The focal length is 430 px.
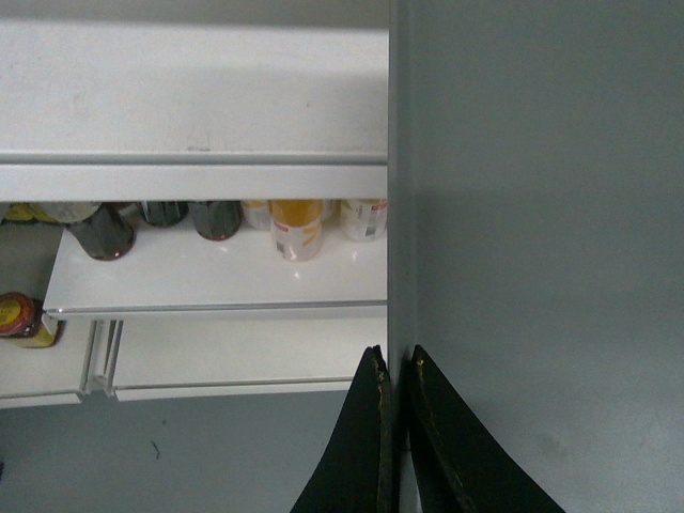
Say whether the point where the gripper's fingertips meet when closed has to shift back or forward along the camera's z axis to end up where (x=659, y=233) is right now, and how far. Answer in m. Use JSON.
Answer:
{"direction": "forward", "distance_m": 0.024}

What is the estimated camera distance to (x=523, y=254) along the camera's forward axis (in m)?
0.117

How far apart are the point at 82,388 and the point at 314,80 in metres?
0.693

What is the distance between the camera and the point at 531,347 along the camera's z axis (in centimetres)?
10.7

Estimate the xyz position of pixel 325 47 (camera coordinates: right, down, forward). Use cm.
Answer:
(-2.2, -17.4, 34.3)

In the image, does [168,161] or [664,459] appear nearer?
[664,459]

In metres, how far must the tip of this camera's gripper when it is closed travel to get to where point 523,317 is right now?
0.037

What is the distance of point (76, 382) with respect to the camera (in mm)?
735

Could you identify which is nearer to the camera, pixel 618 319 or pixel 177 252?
pixel 618 319

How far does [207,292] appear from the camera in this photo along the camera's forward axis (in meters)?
0.564

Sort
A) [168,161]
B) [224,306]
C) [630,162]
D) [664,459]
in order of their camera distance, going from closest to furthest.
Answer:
[664,459], [630,162], [168,161], [224,306]

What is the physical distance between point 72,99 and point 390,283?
0.321 meters

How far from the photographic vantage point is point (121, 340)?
77.3cm

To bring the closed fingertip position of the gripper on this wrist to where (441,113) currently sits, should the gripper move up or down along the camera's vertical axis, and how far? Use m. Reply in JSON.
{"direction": "up", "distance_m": 0.067}

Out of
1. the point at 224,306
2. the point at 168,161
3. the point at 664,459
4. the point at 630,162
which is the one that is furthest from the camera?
the point at 224,306

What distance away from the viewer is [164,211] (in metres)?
0.558

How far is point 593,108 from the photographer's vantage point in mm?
133

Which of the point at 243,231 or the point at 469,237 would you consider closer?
the point at 469,237

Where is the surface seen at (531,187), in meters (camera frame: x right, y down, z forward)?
(0.050, -0.022, 0.122)

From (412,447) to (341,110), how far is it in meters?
0.272

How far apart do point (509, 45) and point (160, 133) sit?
24.2 cm

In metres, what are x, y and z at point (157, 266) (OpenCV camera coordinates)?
(-0.259, 0.001, 0.572)

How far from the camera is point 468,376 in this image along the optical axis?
0.340ft

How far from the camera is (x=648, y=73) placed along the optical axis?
0.137 metres

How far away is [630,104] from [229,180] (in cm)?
23.5

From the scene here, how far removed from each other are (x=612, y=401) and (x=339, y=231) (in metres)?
0.505

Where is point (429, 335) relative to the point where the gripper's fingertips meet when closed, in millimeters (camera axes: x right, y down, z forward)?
(10, -6, 7)
